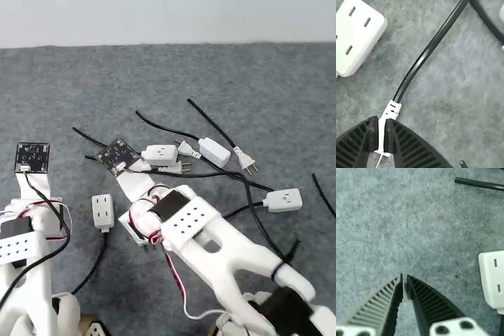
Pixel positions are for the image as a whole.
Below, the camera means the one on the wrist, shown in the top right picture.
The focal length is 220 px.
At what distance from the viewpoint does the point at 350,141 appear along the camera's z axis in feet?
0.335

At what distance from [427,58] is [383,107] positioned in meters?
0.050

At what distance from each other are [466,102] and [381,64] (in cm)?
7.1

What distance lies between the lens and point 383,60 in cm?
16.7

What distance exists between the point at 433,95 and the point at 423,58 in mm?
30

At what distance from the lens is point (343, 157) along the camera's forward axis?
90 mm

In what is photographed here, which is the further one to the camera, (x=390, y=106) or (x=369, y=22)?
(x=390, y=106)

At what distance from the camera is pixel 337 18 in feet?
0.470

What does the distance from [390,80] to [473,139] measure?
79mm

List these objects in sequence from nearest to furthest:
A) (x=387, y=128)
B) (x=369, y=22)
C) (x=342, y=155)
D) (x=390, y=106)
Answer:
(x=342, y=155), (x=387, y=128), (x=369, y=22), (x=390, y=106)

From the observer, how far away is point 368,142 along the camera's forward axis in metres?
0.110

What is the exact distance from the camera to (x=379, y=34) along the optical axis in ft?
0.494

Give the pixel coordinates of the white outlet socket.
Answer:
[350,35]

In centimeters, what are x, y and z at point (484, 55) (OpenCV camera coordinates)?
(4.8, -2.2, 17.5)

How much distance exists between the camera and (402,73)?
0.169 meters

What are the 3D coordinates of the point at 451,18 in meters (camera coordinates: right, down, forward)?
(0.023, -0.049, 0.169)

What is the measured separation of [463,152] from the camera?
0.175 meters

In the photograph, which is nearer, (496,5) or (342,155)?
(342,155)
